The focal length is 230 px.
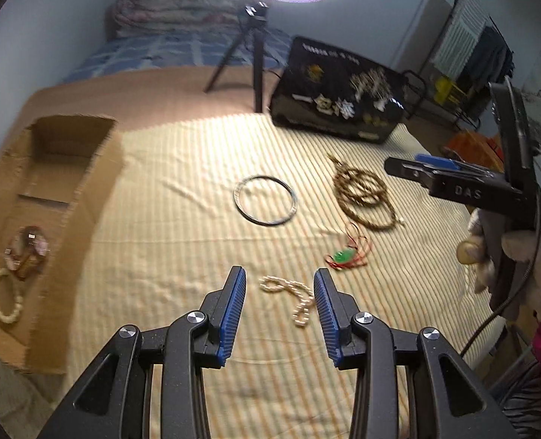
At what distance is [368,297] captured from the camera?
21.7cm

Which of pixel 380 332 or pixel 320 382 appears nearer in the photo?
pixel 380 332

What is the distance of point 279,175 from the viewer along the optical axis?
286 millimetres

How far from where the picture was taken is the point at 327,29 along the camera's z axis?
1.26 m

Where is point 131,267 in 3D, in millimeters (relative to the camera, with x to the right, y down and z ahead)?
(-125, 43, 179)

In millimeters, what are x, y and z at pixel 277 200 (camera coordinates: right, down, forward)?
(8, -21, 261)

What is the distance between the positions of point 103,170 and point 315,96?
30.5 cm

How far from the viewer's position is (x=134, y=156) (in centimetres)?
25.1

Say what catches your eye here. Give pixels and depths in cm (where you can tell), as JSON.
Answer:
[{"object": "striped cloth", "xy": [172, 174], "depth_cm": 24.9}, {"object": "cardboard box", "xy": [52, 188]}]

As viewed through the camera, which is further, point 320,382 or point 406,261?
point 406,261

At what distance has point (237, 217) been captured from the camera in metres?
0.24

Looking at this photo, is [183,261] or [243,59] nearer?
[183,261]

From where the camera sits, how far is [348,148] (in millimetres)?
362

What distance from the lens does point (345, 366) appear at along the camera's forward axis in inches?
2.46

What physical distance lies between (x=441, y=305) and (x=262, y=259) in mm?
245

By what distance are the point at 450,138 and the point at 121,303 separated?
8.736 ft

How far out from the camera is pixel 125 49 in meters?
0.55

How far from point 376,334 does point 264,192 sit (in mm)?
216
